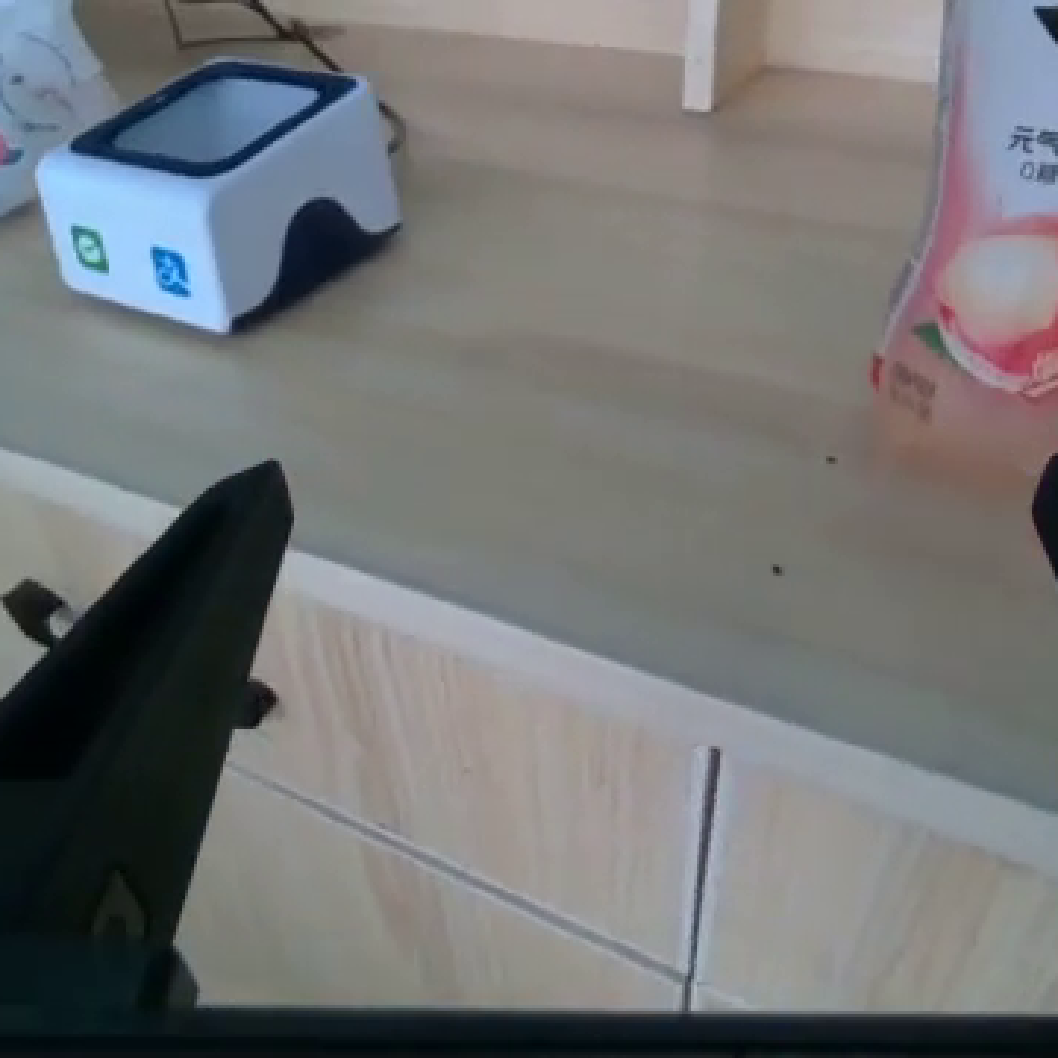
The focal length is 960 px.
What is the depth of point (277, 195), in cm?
36.3
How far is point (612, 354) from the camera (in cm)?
36.8
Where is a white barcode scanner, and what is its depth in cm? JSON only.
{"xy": [221, 201], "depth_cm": 34.1}
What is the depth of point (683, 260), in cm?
42.2
